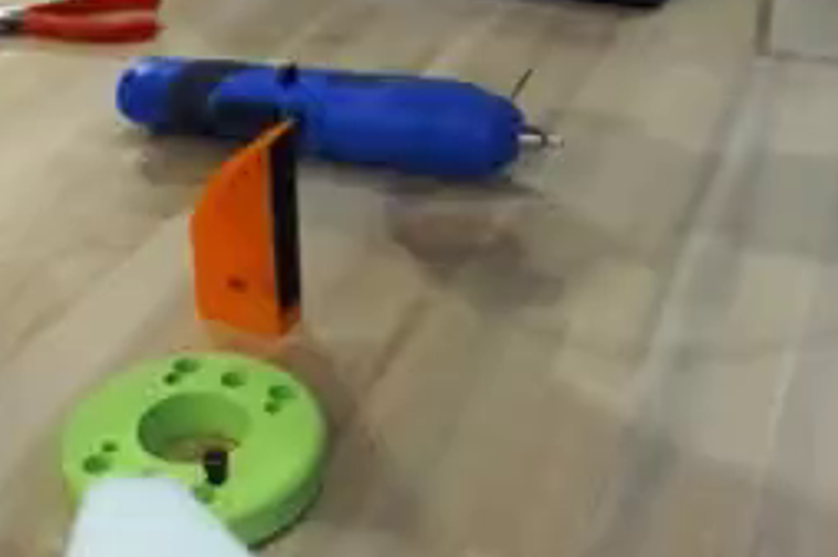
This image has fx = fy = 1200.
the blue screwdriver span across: 4.3cm
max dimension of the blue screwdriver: 21.0cm
